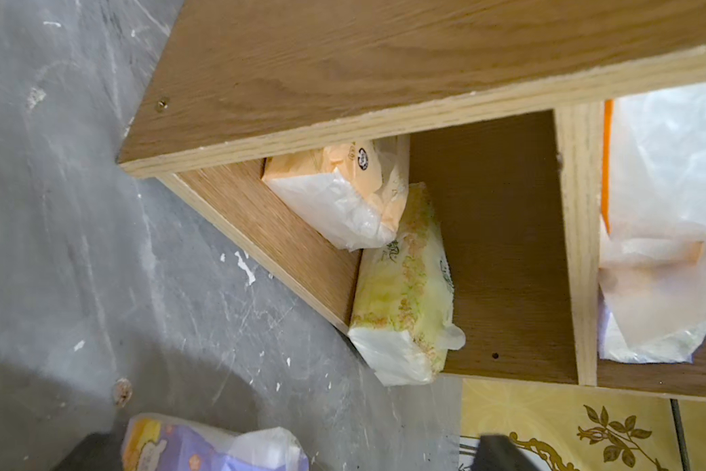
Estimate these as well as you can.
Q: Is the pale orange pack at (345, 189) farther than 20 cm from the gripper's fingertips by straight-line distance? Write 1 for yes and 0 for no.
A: 0
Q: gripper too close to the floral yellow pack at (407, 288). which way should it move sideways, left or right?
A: left
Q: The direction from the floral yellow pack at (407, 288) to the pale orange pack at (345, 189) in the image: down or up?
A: up
